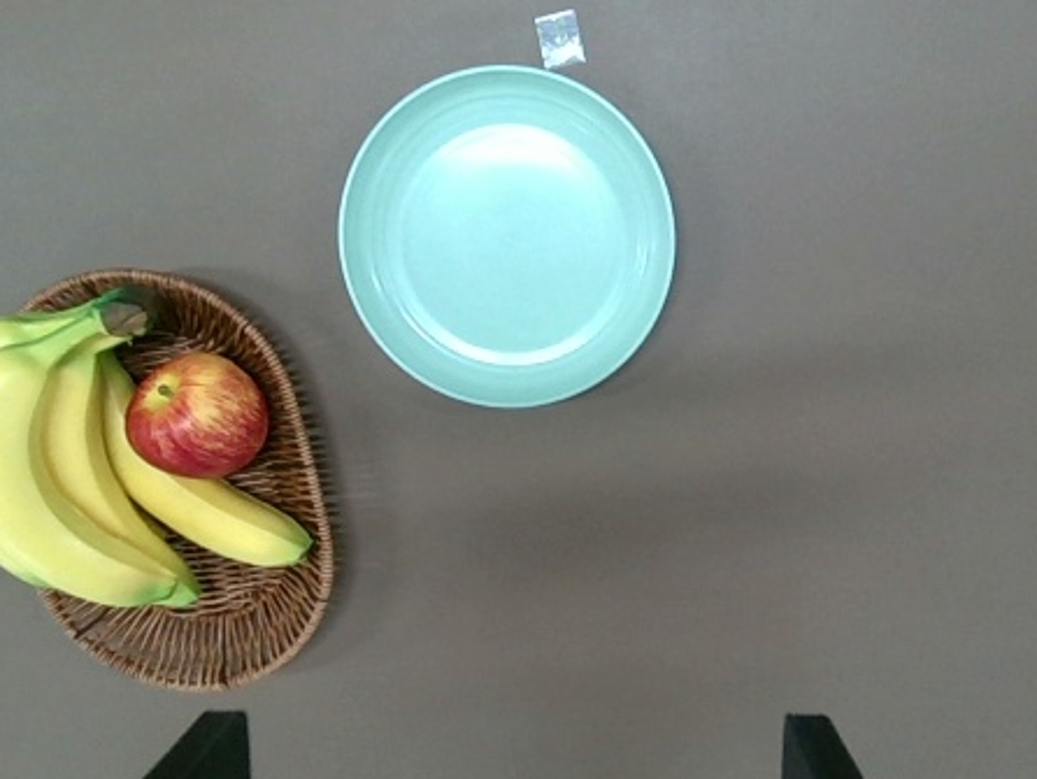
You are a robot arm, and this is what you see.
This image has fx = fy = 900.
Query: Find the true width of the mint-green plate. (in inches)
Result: In reality, the mint-green plate is 7.7 inches wide.
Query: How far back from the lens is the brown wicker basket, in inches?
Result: The image puts the brown wicker basket at a depth of 23.4 inches.
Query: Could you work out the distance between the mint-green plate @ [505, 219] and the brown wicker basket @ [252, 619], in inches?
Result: Straight-line distance, the mint-green plate @ [505, 219] to the brown wicker basket @ [252, 619]: 12.3 inches.
